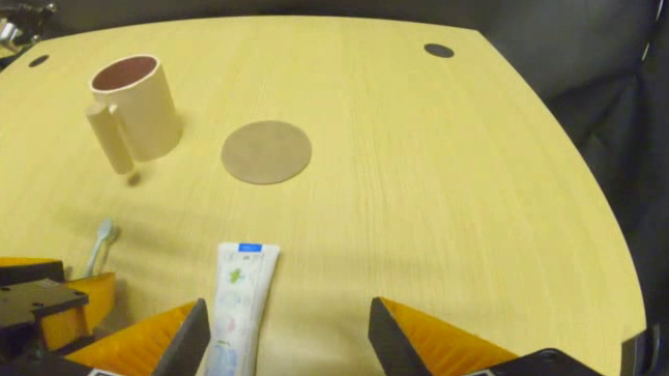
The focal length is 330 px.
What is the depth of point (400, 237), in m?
0.250
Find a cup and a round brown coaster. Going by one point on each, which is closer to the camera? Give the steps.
Cup: at (133, 113), depth: about 28.5 cm
Round brown coaster: at (266, 146), depth: about 33.7 cm
Depths: 28.5 < 33.7
Closer: cup
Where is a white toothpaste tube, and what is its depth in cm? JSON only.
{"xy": [248, 260], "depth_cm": 22.6}
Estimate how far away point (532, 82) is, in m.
0.602
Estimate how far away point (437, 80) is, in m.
0.443
